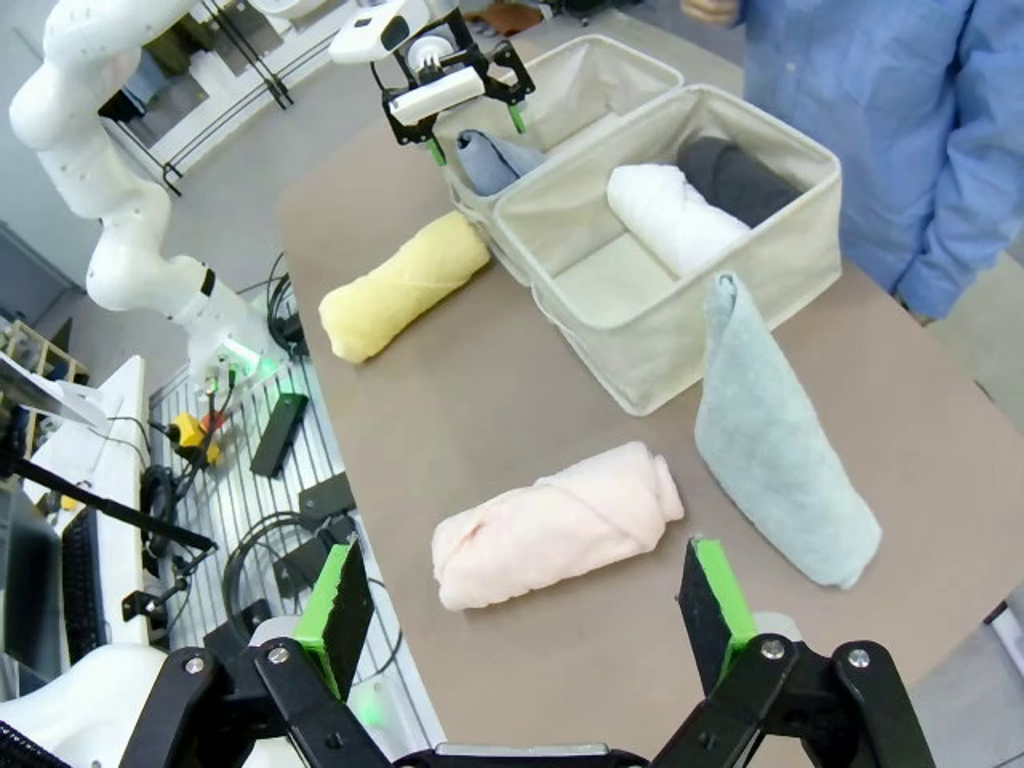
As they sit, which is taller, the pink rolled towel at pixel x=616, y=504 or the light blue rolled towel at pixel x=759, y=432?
light blue rolled towel
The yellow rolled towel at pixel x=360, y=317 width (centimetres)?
7.6
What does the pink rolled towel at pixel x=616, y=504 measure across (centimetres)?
8.3
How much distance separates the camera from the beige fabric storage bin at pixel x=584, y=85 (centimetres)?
72.6
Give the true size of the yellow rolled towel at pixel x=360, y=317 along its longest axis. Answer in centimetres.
21.2
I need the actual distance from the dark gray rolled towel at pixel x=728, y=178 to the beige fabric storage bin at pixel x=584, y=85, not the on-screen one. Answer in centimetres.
30.1
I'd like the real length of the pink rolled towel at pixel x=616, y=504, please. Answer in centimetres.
21.2
